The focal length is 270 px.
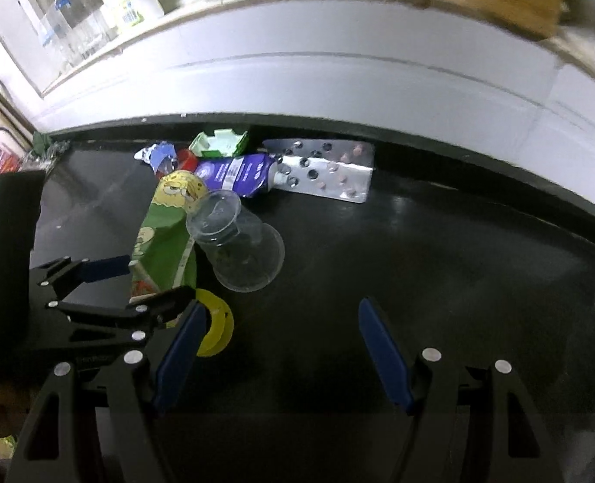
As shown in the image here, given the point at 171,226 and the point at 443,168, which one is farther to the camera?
the point at 443,168

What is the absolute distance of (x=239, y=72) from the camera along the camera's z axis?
22.2 cm

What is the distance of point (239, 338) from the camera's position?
20.3cm

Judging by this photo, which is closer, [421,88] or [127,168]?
[421,88]

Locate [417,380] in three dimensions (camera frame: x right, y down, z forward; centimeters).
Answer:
(3.8, 4.3, 6.9)

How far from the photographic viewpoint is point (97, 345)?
8.7cm

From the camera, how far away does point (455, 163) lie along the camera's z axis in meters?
0.204

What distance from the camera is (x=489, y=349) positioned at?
160 mm

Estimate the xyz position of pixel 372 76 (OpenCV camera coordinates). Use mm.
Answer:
(63, -135, 182)

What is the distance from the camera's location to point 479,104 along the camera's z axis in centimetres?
15.6

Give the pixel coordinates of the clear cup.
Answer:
[234, 243]

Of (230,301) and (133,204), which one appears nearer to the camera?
(230,301)

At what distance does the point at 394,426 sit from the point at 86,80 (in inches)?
23.51

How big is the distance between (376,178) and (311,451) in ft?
0.821

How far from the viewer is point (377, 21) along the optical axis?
0.134 m

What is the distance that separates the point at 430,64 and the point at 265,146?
177 mm

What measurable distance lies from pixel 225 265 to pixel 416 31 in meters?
0.227

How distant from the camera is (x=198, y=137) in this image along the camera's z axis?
299mm
